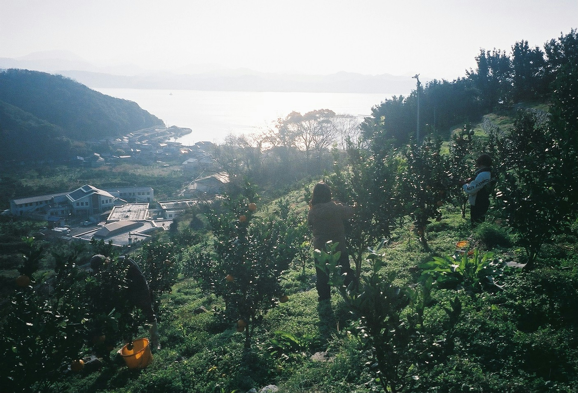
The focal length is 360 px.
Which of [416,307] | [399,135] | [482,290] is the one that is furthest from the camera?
[399,135]

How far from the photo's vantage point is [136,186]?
2239 inches

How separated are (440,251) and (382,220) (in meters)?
2.10

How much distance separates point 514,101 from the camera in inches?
1007

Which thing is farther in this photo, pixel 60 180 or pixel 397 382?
pixel 60 180

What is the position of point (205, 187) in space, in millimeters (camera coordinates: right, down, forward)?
(-11457, -1258, 49250)

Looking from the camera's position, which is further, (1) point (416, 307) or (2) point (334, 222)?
(2) point (334, 222)

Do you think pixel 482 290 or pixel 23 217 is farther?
pixel 23 217

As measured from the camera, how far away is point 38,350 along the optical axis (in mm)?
3883

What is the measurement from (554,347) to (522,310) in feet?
2.27

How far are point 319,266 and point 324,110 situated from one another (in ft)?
135

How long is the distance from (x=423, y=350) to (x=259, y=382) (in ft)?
7.91

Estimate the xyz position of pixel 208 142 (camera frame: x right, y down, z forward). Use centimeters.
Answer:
(-1557, -1057, 6994)

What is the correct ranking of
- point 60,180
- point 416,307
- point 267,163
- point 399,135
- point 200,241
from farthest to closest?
1. point 60,180
2. point 267,163
3. point 399,135
4. point 200,241
5. point 416,307

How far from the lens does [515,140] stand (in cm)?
996

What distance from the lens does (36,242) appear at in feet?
98.0

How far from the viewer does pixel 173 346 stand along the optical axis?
636 centimetres

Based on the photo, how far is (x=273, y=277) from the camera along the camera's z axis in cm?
507

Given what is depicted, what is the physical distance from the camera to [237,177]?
1475 inches

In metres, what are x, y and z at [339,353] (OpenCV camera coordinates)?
(0.58, 1.78, 4.09)

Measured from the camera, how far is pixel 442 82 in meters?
34.1

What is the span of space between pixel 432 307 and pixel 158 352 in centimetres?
441

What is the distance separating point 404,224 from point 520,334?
561 centimetres
